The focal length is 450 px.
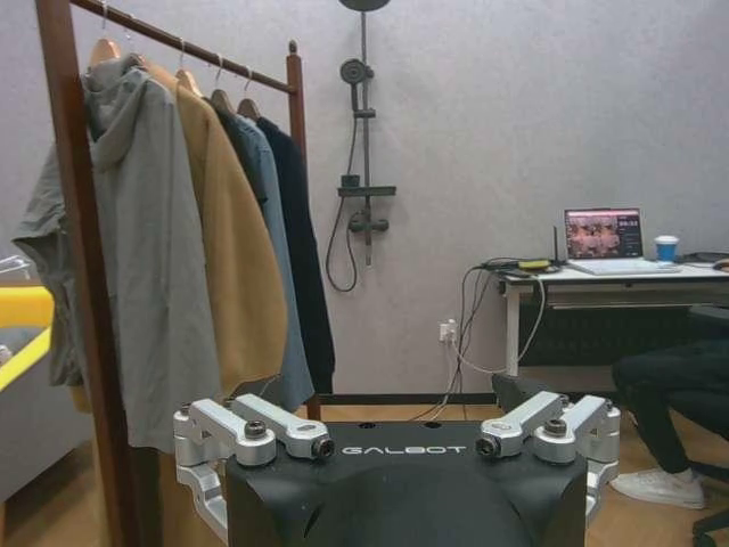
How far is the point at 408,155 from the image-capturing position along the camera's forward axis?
84.91 inches

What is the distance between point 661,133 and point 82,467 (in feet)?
9.579

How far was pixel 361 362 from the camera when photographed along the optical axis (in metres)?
2.325

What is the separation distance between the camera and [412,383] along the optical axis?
2.329m

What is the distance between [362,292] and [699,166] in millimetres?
1702

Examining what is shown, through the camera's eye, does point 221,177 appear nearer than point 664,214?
Yes

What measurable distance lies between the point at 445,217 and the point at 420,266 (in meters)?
0.269

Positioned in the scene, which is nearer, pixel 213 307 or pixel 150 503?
pixel 213 307

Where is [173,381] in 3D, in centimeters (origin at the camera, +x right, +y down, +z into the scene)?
(-31.0, 16.2, 71.8)

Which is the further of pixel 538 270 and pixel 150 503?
pixel 538 270

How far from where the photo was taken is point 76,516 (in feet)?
4.996

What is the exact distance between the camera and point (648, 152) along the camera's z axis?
82.46 inches

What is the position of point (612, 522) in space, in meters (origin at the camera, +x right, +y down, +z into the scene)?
(0.789, 0.780, 1.433)

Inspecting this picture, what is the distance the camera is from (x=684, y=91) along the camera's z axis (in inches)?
80.55

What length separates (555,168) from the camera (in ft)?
6.983

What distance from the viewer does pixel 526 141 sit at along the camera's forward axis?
211.8 cm

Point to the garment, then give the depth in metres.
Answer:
(305, 239), 1.039 metres

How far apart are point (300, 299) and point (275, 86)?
646mm
